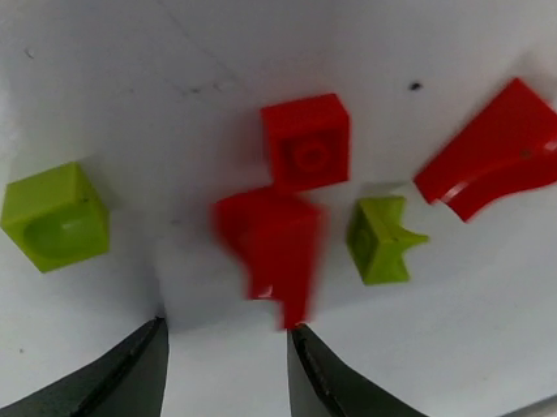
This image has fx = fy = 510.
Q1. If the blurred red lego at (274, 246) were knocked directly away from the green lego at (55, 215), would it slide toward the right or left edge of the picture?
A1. Right

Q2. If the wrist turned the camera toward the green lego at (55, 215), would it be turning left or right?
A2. Left

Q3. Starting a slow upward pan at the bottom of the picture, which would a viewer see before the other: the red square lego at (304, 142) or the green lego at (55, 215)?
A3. The green lego

